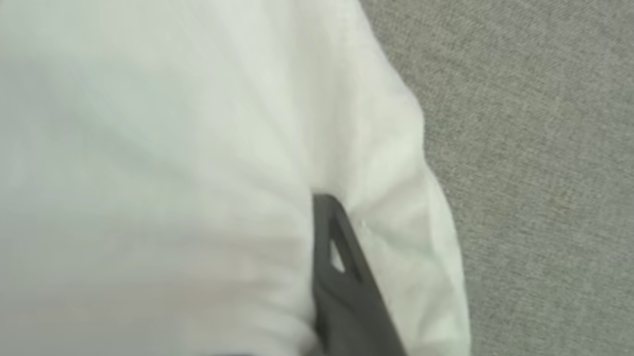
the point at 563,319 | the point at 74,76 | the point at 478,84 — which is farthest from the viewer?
the point at 563,319

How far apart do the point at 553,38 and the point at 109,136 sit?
0.123m

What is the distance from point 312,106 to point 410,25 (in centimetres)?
3.5

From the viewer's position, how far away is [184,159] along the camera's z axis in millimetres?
109

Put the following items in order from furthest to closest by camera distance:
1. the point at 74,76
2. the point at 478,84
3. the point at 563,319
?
1. the point at 563,319
2. the point at 478,84
3. the point at 74,76

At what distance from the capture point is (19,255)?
0.358 ft

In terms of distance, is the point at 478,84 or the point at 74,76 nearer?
the point at 74,76

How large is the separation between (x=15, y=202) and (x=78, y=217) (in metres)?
0.014

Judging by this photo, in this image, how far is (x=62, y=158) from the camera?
107 millimetres

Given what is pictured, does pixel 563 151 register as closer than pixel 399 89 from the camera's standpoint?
No

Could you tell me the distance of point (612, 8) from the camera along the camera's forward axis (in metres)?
0.147

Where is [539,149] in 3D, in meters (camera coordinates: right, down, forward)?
(0.065, -0.008, 0.146)

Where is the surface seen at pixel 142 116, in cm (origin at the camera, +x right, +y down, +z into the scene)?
(-3.9, -1.4, 10.7)

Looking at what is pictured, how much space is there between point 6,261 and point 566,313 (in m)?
0.162

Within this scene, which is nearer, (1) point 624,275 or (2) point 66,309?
(2) point 66,309

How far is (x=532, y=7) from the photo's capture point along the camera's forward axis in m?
0.137

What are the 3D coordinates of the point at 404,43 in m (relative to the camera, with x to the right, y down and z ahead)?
(0.023, -0.035, 0.126)

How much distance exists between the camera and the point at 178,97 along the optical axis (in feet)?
0.356

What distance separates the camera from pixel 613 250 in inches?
6.43

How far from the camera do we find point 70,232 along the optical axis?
10.9 cm

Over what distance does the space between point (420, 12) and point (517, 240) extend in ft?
0.240

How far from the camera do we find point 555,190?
151 millimetres

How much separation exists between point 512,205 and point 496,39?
4.8cm
